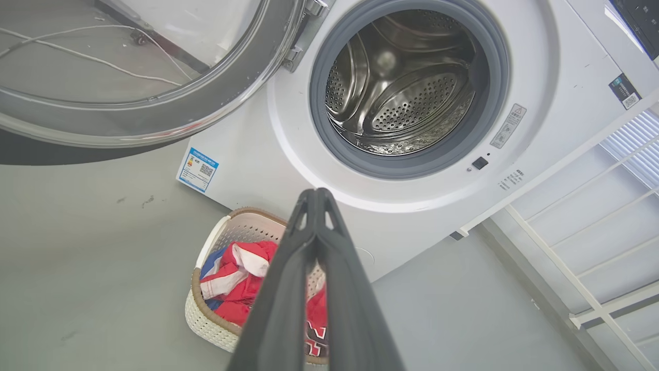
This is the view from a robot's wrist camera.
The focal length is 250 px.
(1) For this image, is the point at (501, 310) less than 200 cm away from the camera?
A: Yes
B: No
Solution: A: Yes
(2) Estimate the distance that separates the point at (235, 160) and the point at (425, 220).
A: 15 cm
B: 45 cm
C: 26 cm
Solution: B: 45 cm
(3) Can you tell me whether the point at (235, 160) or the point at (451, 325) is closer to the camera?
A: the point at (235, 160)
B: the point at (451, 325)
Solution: A: the point at (235, 160)
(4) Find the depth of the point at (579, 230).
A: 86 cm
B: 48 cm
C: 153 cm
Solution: C: 153 cm
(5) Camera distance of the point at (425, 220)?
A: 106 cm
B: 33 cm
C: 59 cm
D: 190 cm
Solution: C: 59 cm
